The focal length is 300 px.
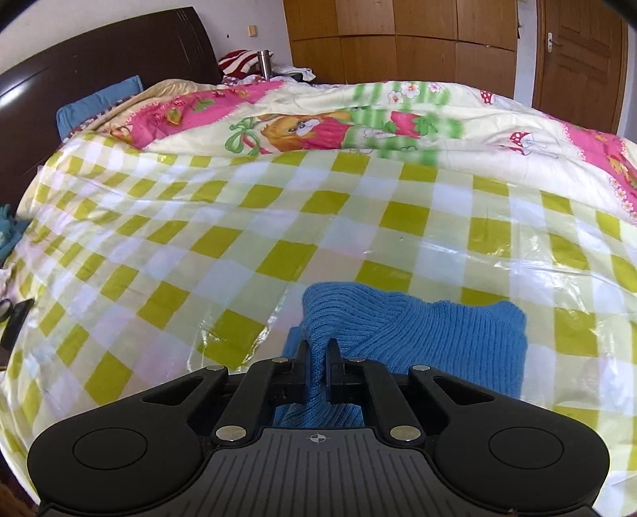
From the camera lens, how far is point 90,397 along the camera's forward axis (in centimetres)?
22.9

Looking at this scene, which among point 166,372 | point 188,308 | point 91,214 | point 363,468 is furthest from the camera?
point 91,214

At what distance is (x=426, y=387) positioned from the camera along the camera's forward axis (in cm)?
7.5

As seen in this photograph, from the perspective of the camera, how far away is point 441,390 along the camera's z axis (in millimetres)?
73

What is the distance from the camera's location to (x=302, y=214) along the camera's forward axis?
15.75 inches

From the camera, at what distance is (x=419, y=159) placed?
44.0 cm

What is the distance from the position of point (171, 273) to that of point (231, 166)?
0.284 meters

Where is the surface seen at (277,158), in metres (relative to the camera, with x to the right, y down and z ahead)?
(-0.077, -0.211, 0.509)

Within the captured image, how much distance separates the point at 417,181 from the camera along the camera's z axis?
16.23 inches

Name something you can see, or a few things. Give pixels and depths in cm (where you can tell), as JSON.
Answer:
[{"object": "shiny yellow-and-white checked sheet", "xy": [278, 238], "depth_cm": 37.2}, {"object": "dark headboard", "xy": [99, 67]}, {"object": "door", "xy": [577, 52]}, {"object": "cartoon-print quilt", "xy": [318, 123], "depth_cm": 56.9}]

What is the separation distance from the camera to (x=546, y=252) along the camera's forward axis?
0.937 feet

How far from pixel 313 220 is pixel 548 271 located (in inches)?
11.96

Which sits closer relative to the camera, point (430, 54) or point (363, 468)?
point (363, 468)

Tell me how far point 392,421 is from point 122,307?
1.221 ft

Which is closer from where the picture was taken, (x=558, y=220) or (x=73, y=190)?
(x=558, y=220)

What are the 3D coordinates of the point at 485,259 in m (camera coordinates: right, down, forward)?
(0.193, -0.018, 0.308)

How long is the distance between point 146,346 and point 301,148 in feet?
1.470

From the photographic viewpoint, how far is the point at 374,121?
0.631 meters
